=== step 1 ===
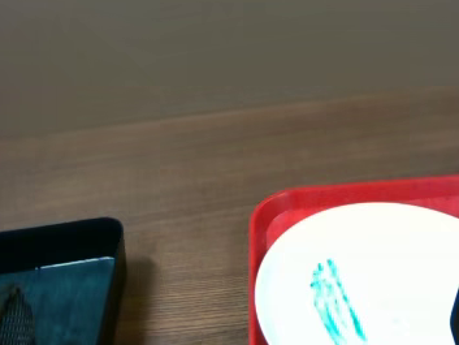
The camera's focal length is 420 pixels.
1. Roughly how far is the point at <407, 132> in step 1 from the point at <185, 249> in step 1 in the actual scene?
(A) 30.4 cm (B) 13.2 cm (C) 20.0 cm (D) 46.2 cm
A
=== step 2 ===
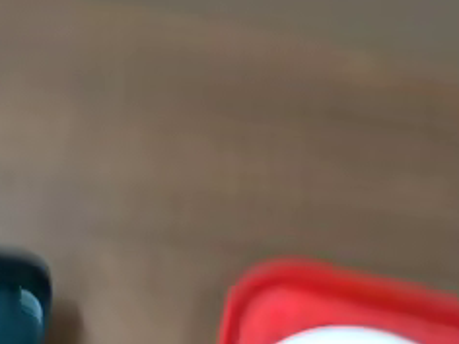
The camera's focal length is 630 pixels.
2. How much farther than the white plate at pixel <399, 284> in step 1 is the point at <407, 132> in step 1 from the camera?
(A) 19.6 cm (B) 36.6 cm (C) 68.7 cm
A
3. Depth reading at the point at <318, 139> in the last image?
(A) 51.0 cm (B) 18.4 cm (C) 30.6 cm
A
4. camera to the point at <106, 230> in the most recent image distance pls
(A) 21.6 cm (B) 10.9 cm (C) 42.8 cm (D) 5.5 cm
C
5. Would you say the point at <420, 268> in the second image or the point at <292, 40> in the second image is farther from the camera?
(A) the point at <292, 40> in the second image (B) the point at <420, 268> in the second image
A
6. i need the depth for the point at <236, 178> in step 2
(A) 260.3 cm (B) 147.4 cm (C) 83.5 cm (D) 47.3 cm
D
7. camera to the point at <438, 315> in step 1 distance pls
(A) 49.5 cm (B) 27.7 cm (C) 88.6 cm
B
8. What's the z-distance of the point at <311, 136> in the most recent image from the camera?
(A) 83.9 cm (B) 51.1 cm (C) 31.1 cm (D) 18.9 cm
B
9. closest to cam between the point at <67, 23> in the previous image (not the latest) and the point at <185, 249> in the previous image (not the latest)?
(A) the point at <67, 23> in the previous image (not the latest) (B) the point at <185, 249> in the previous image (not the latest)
B
